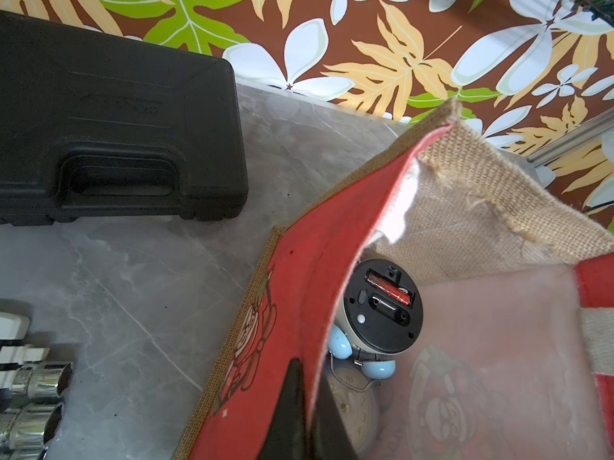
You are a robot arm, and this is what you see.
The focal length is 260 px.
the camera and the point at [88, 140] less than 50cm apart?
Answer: Yes.
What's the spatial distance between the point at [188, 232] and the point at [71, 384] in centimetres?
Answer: 15.9cm.
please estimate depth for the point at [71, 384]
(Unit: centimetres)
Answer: 22.2cm.
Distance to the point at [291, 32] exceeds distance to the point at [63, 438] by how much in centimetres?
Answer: 17.4cm.
